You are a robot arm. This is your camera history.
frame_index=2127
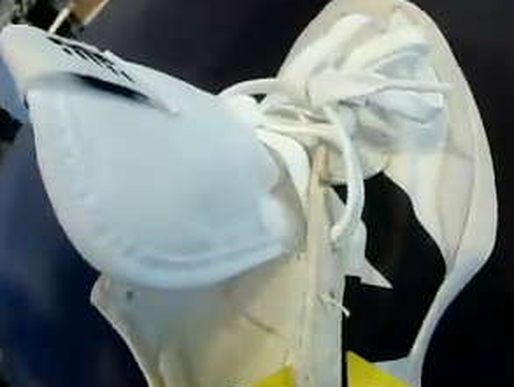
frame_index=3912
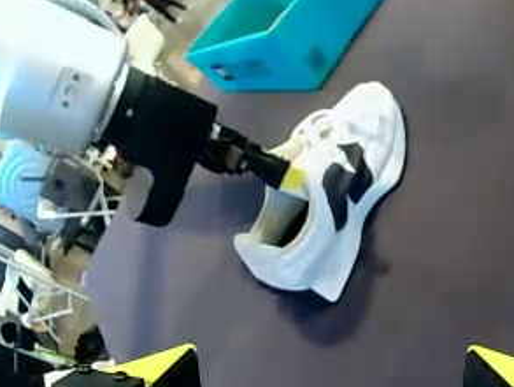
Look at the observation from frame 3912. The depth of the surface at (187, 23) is 511 cm.
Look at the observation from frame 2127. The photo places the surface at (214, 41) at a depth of 37 cm.
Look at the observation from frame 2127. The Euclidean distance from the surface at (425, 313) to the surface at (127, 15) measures 60 cm.
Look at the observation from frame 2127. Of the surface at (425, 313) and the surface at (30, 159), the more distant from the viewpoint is the surface at (30, 159).
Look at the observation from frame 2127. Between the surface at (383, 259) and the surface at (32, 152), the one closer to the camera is the surface at (383, 259).
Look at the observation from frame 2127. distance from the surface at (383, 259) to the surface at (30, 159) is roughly 60 cm
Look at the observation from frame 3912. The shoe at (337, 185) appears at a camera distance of 38 cm.
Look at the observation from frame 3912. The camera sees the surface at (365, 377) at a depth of 32 cm.
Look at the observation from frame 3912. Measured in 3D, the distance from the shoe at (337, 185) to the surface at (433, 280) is 14 cm.
